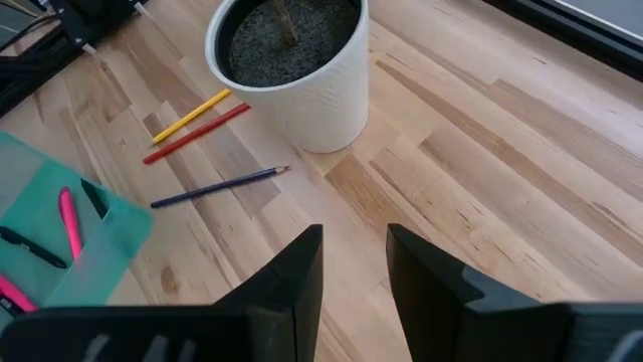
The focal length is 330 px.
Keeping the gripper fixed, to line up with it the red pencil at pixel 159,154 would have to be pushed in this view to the right.
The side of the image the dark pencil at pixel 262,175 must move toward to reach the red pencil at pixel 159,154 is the left.
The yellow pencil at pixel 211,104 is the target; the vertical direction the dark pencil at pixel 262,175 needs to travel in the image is up.
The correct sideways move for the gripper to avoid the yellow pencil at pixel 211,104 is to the right.
